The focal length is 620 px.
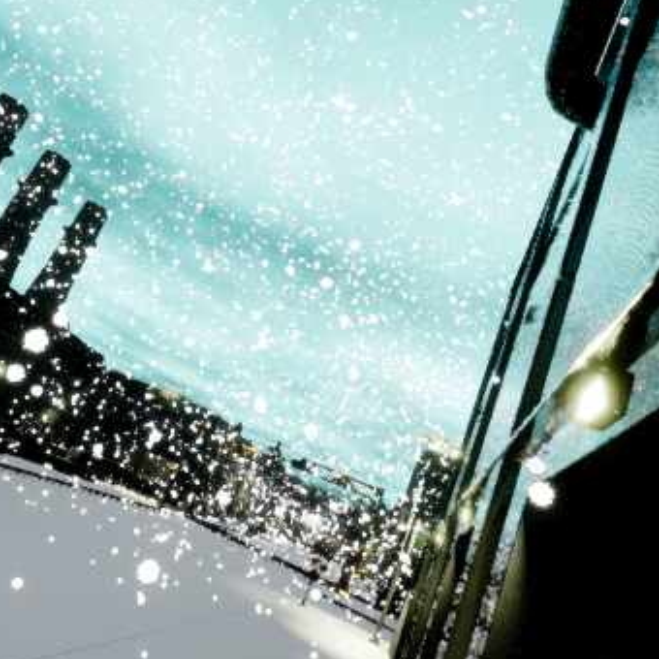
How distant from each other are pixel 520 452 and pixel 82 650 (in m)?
7.79

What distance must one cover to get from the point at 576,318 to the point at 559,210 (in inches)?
404

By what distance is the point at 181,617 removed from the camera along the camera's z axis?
15751mm

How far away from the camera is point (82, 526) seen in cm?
2481

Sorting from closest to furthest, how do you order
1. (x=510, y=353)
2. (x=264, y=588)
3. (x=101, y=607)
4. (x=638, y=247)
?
(x=638, y=247)
(x=101, y=607)
(x=510, y=353)
(x=264, y=588)

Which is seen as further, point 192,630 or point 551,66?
point 192,630

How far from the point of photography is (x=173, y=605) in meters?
18.3

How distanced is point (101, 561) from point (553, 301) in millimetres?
17077

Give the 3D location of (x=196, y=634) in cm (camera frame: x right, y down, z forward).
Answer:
(-324, 722, 1488)

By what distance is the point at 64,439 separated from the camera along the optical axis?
145ft

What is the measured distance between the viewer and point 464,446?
23634mm

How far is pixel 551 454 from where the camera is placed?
5987 millimetres

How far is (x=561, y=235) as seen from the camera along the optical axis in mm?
13214

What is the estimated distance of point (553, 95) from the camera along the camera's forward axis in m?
13.7

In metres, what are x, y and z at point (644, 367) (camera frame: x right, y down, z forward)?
(1.81, 0.20, 3.88)

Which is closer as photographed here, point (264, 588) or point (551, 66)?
point (551, 66)

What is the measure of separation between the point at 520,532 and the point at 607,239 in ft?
10.3

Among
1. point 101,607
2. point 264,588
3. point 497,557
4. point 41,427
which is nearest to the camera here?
point 497,557

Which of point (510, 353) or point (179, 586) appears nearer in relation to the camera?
point (510, 353)

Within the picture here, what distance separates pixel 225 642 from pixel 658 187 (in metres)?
14.6

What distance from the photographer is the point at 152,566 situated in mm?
2339

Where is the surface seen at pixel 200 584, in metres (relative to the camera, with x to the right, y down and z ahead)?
(-5.22, 10.00, 24.61)

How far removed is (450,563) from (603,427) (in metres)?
10.5
